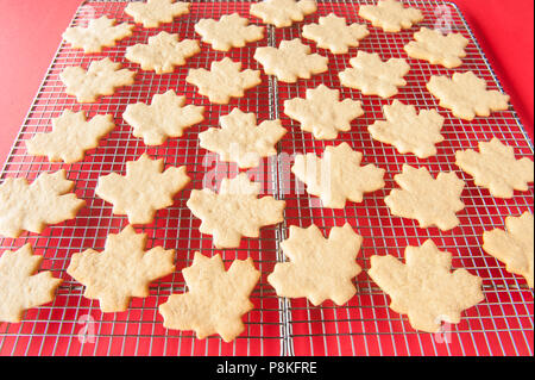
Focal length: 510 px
<question>How far back from the lens is the maple leaf shaped cookie at pixel <426, 286>? [cm]</question>
<answer>About 32.7cm.</answer>
<question>Measure how far the maple leaf shaped cookie at pixel <426, 286> and the surface at <89, 75> are from each other. [cm]</question>
<answer>About 32.8cm.</answer>
<question>Taking depth into account, what's the distance between the surface at <209, 290> and the surface at <130, 213>? [cm]</question>
<answer>About 8.4cm.</answer>
<question>Can you tell if the surface at <459, 184> is closer to the camera than the surface at <89, 75>?</question>
<answer>Yes.</answer>
<question>Work out how far the surface at <209, 290> is from the camera's viewpoint. [cm]</question>
<answer>About 32.0cm.</answer>
